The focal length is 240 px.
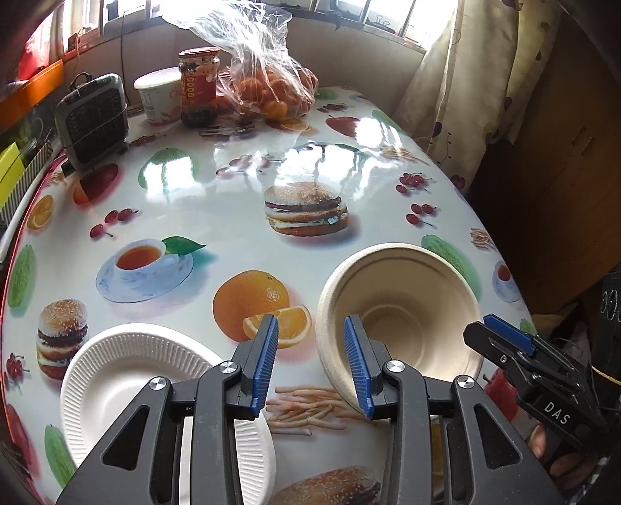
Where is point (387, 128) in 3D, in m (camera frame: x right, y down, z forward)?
(0.157, -0.265, 0.407)

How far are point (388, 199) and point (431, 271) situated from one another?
0.152 metres

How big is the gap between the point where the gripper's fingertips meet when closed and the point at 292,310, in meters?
0.067

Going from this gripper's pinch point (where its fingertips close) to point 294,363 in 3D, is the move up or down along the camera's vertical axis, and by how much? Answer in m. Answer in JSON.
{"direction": "down", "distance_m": 0.045}

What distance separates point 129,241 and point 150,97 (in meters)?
0.270

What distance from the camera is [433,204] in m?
0.312

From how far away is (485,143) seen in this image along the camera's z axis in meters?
0.409

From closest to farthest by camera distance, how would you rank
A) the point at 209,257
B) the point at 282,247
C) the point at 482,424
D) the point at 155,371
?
the point at 482,424 → the point at 155,371 → the point at 209,257 → the point at 282,247

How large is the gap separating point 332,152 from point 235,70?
0.761 ft

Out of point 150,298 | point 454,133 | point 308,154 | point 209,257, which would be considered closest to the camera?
point 150,298

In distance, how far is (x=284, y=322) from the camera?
189 mm

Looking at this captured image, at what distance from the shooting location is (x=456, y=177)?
50.0 centimetres

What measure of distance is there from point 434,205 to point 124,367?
1.334ft

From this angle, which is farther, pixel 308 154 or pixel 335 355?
pixel 308 154

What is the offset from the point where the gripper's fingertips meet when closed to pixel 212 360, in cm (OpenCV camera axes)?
(-6.4, 3.2, 1.0)

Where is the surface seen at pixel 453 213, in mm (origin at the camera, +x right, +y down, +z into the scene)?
(219, -72, 310)

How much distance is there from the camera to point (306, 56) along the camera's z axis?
1.479 feet

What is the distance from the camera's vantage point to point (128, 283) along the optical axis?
0.173m

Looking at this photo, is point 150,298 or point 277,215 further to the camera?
point 277,215

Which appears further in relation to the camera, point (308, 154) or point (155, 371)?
point (308, 154)

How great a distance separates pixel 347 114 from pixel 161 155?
0.365 metres

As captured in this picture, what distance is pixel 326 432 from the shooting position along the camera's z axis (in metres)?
0.147

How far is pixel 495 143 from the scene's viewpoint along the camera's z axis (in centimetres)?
64.4

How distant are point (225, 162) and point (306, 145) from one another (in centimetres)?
12.6

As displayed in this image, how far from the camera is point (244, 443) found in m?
0.120

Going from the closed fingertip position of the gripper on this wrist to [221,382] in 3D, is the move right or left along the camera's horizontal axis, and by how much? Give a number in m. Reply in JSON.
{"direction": "left", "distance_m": 0.029}

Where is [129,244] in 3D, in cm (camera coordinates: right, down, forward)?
(-18.2, -1.6, 19.2)
